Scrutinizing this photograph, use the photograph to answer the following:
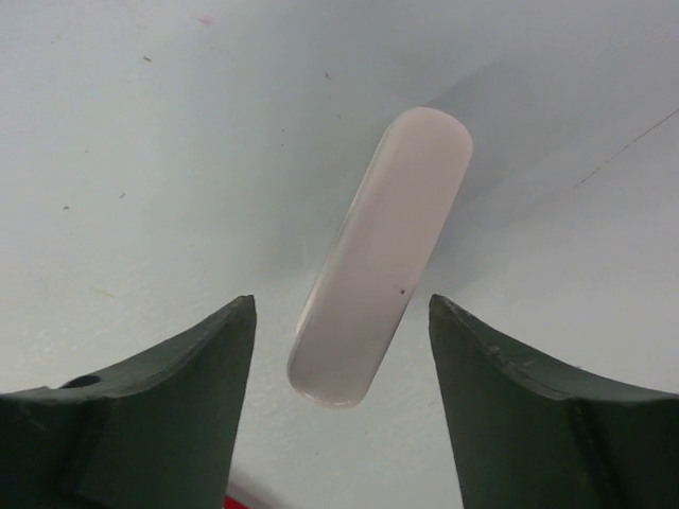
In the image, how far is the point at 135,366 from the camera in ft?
0.275

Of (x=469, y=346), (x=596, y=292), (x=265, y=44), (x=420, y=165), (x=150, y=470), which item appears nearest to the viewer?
(x=150, y=470)

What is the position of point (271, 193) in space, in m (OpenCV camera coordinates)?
(-0.031, -0.027, 0.176)

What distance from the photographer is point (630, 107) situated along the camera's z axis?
16.5 centimetres

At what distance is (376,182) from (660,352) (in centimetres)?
16.1

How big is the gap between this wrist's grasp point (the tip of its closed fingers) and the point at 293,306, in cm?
4.4

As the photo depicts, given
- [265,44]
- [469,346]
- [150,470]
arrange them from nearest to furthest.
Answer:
[150,470] → [469,346] → [265,44]

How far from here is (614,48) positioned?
16.1 cm

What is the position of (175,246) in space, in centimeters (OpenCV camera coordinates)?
(-7.4, -0.5, 18.1)

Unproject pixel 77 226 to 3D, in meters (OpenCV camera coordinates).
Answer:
(-0.117, -0.014, 0.180)

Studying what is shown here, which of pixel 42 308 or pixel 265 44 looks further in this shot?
pixel 42 308

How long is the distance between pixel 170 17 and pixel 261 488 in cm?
21.8

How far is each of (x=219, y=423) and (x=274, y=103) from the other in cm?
12.2

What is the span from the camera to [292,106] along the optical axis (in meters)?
0.168

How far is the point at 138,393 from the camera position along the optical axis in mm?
66

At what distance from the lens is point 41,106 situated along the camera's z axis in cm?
16.9

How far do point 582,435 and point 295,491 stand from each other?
0.625ft

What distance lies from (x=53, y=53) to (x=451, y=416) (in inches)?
7.86

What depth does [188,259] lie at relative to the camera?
0.598ft

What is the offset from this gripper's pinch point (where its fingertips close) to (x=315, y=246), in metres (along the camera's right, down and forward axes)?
(-0.011, -0.022, 0.031)

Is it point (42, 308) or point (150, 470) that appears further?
point (42, 308)

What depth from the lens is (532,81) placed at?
0.164 m

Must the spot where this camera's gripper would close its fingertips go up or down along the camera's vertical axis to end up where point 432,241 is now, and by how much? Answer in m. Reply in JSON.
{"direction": "up", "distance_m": 0.022}

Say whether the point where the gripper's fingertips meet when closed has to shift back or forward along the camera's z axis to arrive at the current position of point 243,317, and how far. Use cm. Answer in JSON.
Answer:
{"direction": "back", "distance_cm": 2.0}

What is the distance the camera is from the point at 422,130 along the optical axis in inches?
5.21

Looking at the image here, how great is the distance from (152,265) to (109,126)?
6.0cm
